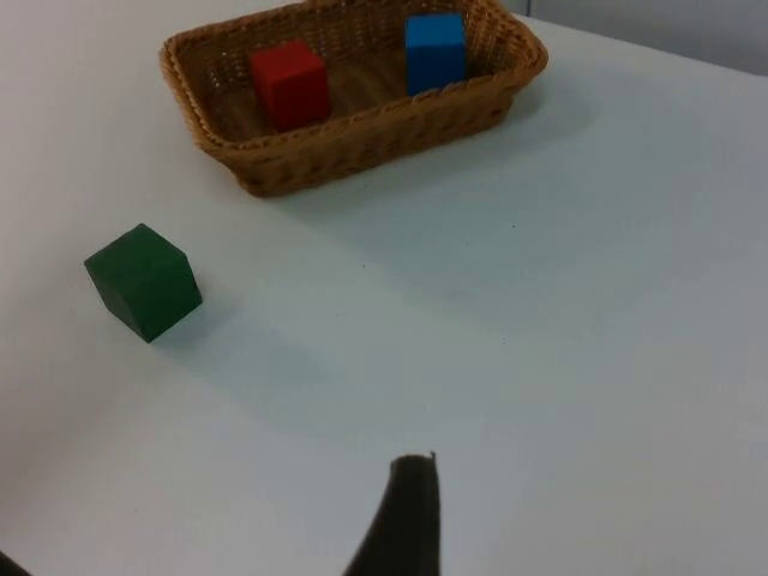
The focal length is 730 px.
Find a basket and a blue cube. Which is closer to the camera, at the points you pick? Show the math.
Basket: pixel (377, 125), depth ≈ 54.9 cm
Blue cube: pixel (436, 54), depth ≈ 62.1 cm
Compare the depths: 54.9 < 62.1
Closer: basket
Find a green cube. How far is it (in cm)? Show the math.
Location: (142, 276)
Opposite edges: (117, 238), (174, 323)
Apparent size = √((174 − 117)² + (323 − 238)²) = 102 px
Actual size ≈ 6.8 cm
Distance from the camera = focal length × actual size ÷ apparent size = 730 × 6.8 ÷ 102 = 48.7 cm
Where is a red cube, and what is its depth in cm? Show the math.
Location: (289, 75)
Opposite edges: (257, 95), (327, 75)
Apparent size = √((327 − 257)² + (95 − 75)²) = 73 px
Actual size ≈ 6.4 cm
Distance from the camera = focal length × actual size ÷ apparent size = 730 × 6.4 ÷ 73 = 64.0 cm
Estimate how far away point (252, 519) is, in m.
0.415
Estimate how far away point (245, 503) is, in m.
0.421
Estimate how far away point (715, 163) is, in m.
0.593
